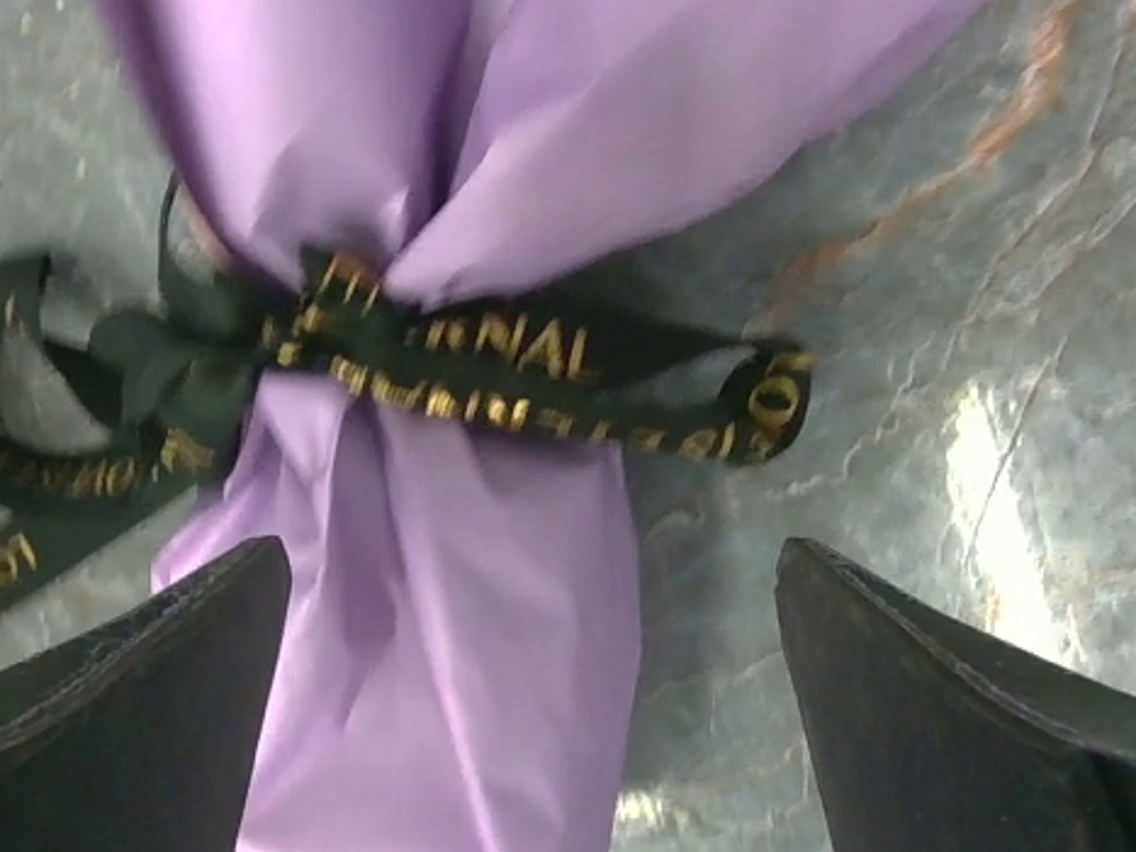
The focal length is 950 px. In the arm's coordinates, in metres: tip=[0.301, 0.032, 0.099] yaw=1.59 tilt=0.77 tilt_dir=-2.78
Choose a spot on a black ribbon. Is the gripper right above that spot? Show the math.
Black ribbon: at (538, 366)
Going straight down, the gripper lands at: (591, 511)
Offset right in the picture ~ -0.007 m
Offset up in the picture ~ 0.029 m
Picture right, in the arm's axes = (cos(yaw), sin(yaw)) = (cos(1.59), sin(1.59)) = (-0.019, 1.000)
Picture up, in the arm's axes = (-sin(yaw), cos(yaw)) = (-1.000, -0.019)
Move = offset right * picture right + offset up * picture up = -0.007 * (-0.019, 1.000) + 0.029 * (-1.000, -0.019) = (-0.029, -0.008) m
New position = tip + move = (0.301, 0.032) + (-0.029, -0.008) = (0.272, 0.024) m
Distance to move = sqrt((-0.029)**2 + (-0.008)**2) = 0.030 m
Lined up (within 0.02 m)? 0.030 >= 0.02, so no
